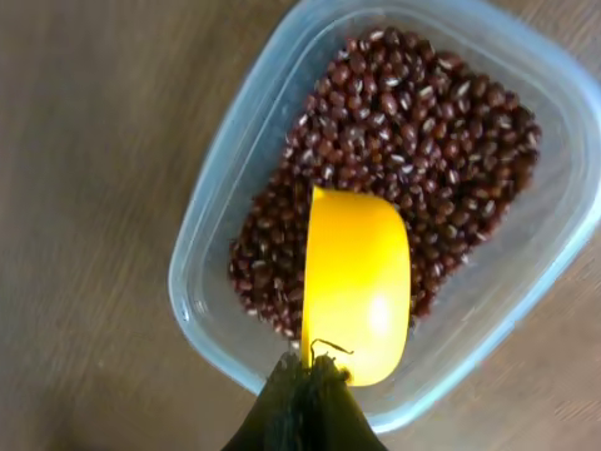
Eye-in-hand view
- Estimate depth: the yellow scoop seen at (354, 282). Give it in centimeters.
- 10.8 centimeters
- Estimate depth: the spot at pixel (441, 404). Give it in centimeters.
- 23.4 centimeters
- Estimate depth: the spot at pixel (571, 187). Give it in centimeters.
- 12.4 centimeters
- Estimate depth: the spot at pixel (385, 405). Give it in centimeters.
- 16.3 centimeters
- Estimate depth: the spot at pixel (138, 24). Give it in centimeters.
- 21.1 centimeters
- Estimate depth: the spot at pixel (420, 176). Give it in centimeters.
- 15.9 centimeters
